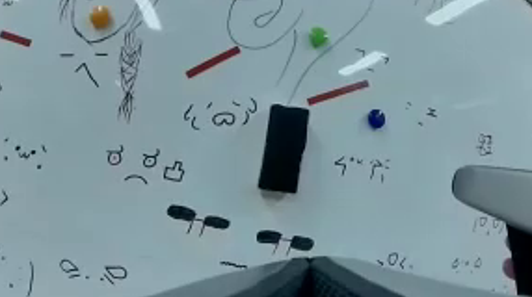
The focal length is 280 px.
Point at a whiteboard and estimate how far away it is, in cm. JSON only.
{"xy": [101, 154], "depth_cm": 31.1}
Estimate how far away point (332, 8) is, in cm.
42.8
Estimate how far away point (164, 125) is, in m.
0.339
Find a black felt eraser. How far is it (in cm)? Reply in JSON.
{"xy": [287, 123], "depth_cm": 35.6}
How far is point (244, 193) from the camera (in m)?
0.358
